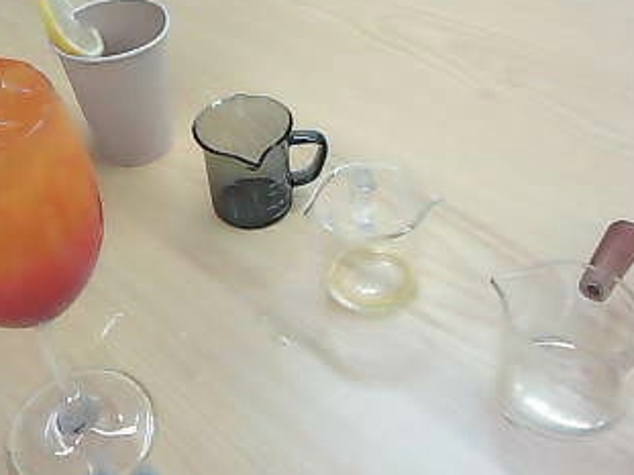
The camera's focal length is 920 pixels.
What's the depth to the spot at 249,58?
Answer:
69.6 cm.
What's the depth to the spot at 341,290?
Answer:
52.5 cm.
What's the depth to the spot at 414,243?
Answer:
54.9 cm.
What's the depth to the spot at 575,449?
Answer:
45.3 cm.
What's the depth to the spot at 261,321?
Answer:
51.3 cm.
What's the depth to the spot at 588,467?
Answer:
44.7 cm.
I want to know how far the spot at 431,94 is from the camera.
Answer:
64.9 cm.
